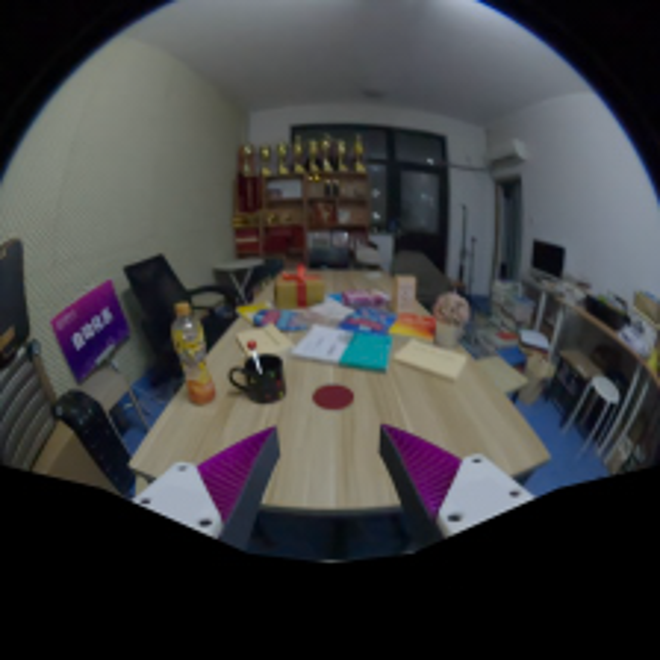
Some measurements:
**Question:** Estimate the camera's range to the desk at (325, 443). In centimetres, please. Answer in a sentence.
**Answer:** Its depth is about 42 cm.

**Question:** Looking at this photo, what's the depth of point (246, 225), in centimetres? Answer in a sentence.
**Answer:** It's 318 cm away.

**Question:** Which would the camera see as farther away: point (517, 219) or the small yellowish bottle at (201, 384)? Answer in a sentence.
**Answer:** Point (517, 219), it's more distant.

**Question:** Who's closer to the camera, point (204, 142) or the dark mug-like cup at (260, 378)? Tell me briefly.
**Answer:** The dark mug-like cup at (260, 378), I think.

**Question:** How far does the camera sit from point (248, 198), in centimetres? Tell me briefly.
**Answer:** Maybe 302 cm.

**Question:** What's the range from the camera to point (452, 142), in centimetres? Tell me briefly.
**Answer:** Close to 283 cm.

